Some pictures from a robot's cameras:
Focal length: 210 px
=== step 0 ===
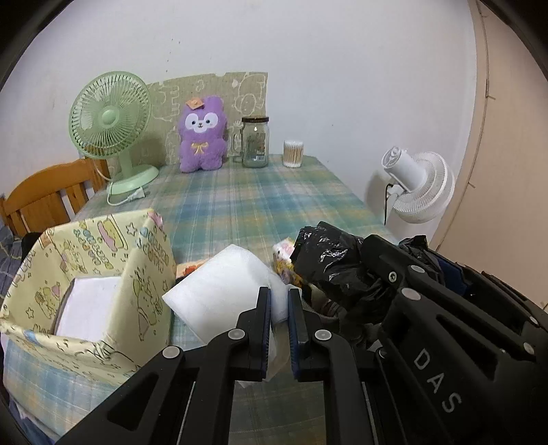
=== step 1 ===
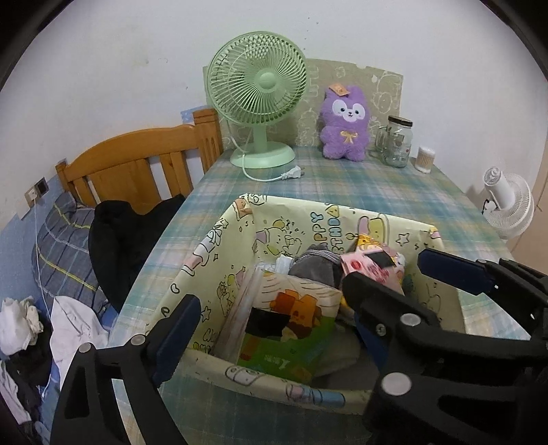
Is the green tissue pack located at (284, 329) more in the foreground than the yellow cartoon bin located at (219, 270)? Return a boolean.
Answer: True
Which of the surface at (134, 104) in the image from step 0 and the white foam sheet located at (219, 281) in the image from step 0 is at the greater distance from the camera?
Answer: The surface at (134, 104) in the image from step 0
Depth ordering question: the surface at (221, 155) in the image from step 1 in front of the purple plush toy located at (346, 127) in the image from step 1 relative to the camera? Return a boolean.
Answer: False
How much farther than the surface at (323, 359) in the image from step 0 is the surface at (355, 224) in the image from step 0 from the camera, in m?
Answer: 0.283 meters
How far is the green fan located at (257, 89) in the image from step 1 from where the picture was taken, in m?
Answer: 0.318 meters
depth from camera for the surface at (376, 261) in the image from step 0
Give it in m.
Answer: 0.100 meters
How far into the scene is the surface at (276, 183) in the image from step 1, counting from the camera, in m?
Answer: 0.416 meters
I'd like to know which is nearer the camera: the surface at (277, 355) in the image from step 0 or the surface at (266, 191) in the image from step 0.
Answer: The surface at (277, 355) in the image from step 0
